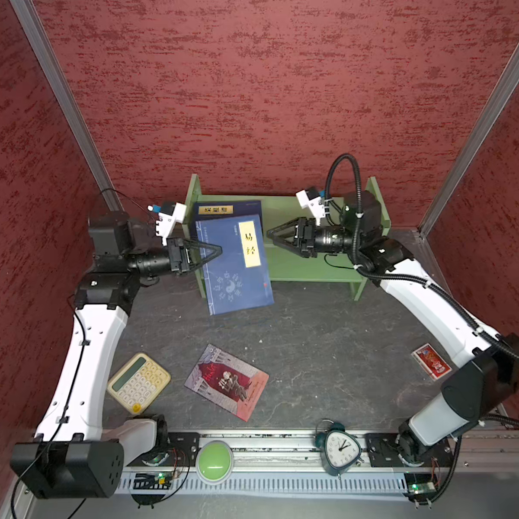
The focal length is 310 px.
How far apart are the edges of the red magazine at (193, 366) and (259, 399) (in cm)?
20.2
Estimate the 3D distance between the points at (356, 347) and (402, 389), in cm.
16.0
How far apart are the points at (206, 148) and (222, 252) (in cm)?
51.4
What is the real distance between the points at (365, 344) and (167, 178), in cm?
84.9
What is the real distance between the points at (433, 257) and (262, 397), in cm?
86.0
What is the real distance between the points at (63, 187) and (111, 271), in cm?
53.1
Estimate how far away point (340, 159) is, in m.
0.60
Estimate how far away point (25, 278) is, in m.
0.74
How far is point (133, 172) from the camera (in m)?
1.08
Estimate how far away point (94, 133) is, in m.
0.97
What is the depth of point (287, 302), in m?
1.03
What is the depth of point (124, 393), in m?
0.82
